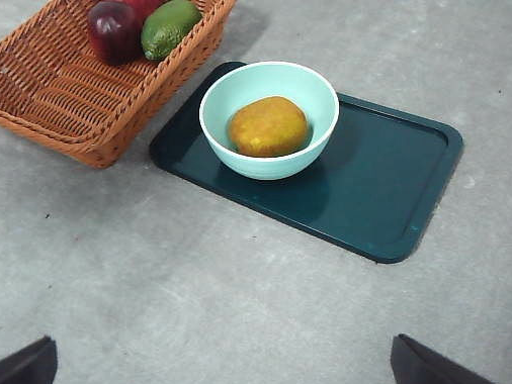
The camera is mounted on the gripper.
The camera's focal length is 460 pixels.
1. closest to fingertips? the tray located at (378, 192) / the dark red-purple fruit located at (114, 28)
The tray.
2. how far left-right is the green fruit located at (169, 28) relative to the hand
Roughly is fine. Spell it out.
Two inches to the left.
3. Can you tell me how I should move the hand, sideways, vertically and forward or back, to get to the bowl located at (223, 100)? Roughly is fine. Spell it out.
Zero inches to the left; two inches up; fourteen inches forward.
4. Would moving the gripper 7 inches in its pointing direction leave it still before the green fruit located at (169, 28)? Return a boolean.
True
